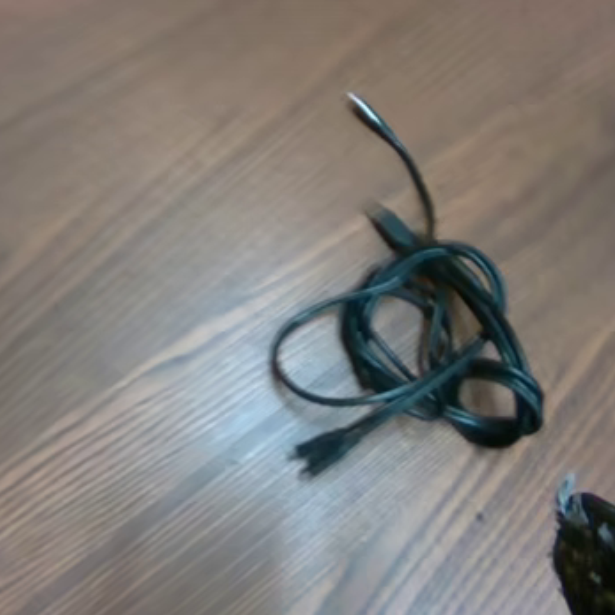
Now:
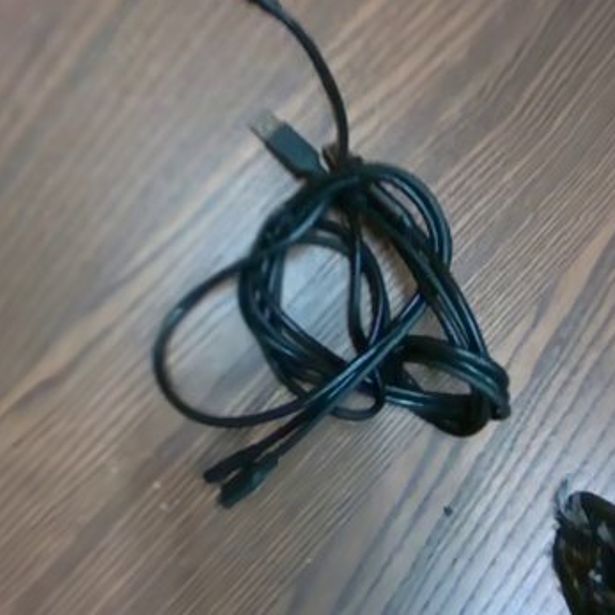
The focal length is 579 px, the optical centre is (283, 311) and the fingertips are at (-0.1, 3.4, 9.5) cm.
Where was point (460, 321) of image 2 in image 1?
[512, 353]
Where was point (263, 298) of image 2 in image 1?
[358, 323]
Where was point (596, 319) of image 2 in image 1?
[599, 390]
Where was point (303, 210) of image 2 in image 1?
[398, 266]
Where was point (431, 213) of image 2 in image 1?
[496, 280]
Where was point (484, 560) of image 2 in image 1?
[504, 563]
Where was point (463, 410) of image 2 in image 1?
[502, 428]
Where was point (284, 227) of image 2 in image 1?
[381, 277]
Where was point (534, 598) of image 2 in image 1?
[542, 601]
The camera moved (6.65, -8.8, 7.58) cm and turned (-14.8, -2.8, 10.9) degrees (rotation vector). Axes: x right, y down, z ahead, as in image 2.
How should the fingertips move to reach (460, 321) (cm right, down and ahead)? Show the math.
Same point in image 1: (512, 353)
Lens distortion: small
Corrected for the turn = (512, 353) rotated by (14.8, 2.8, -10.9) degrees = (541, 153)
Parallax in y = 153 - 321 = -168 px
Pixels from centre = 153 - 311 = -158 px
Depth = (focal length * move down - pixels from centre * move ahead) / parallax = (579 * (-8.8) - (-158) * 7.58) / (-168) = (-5095.2 - (-1197.64)) / (-168) = -3897.56 / (-168) = 23.2 cm
Right of the camera = (x - centre x) * depth / focal length = (460 - 283) * 23.2 / 579 = 7.1 cm
Down from the camera = (y - centre y) * depth / focal length = (321 - 311) * 23.2 / 579 = 0.4 cm
Offset = (right, down, depth) - fingertips = (7.1, 0.4, 23.2) - (-0.1, 3.4, 9.5) = (7.2, -3.0, 13.7) cm
Between the fingers? no
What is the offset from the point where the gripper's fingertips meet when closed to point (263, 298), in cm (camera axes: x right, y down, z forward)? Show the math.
Same point in image 1: (358, 323)
Lens distortion: small
Corrected for the turn = (358, 323) rotated by (14.8, 2.8, -10.9) degrees = (376, 153)
Parallax in y = 153 - 298 = -145 px
Pixels from centre = 153 - 311 = -158 px
Depth = (focal length * move down - pixels from centre * move ahead) / parallax = (579 * (-8.8) - (-158) * 7.58) / (-145) = (-5095.2 - (-1197.64)) / (-145) = -3897.56 / (-145) = 26.9 cm
Right of the camera = (x - centre x) * depth / focal length = (263 - 283) * 26.9 / 579 = -0.9 cm
Down from the camera = (y - centre y) * depth / focal length = (298 - 311) * 26.9 / 579 = -0.6 cm
Offset = (right, down, depth) - fingertips = (-0.9, -0.6, 26.9) - (-0.1, 3.4, 9.5) = (-0.8, -4.0, 17.4) cm
Between the fingers? no
